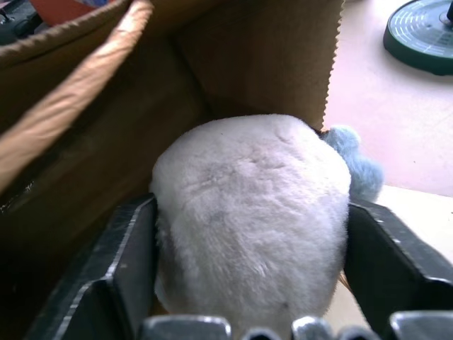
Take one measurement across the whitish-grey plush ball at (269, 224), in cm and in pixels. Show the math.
Real span ≈ 6.5 cm
Endpoints: (152, 178), (345, 255)
Span in pixels = √((345 − 152)² + (255 − 178)²) = 208 px
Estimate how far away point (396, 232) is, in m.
0.068
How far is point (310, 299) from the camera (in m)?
0.072
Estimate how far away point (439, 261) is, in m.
0.060
